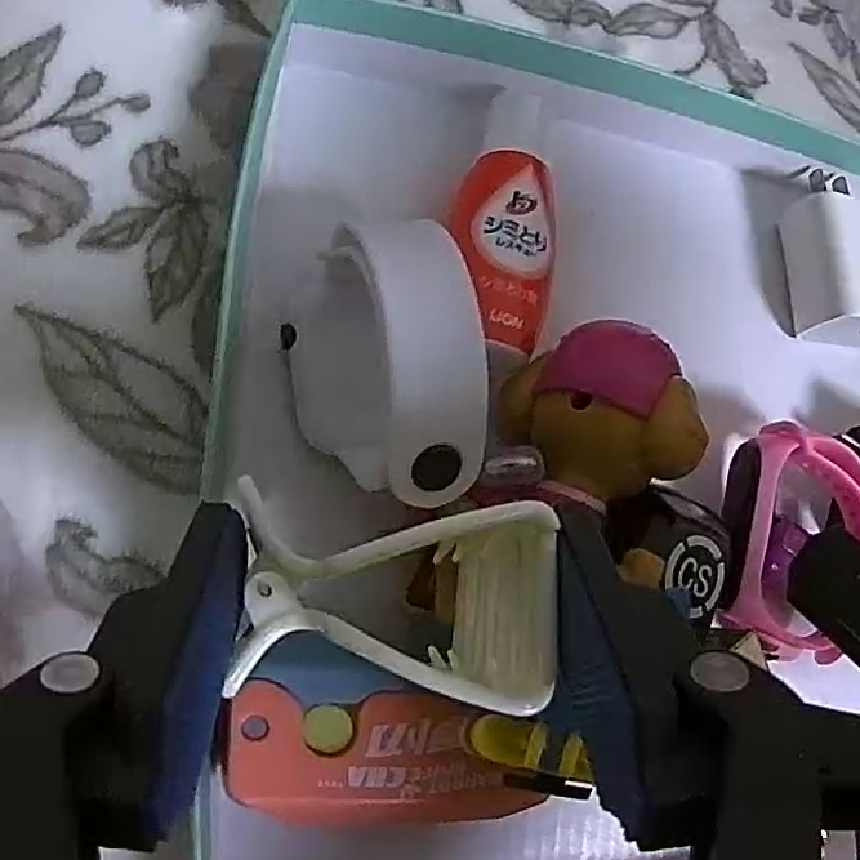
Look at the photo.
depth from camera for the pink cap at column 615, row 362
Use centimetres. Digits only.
16.2
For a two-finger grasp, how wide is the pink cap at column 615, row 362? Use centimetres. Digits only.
2.6
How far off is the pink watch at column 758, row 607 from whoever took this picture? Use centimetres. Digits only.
17.4
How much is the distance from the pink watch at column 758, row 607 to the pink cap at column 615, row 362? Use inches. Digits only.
3.1
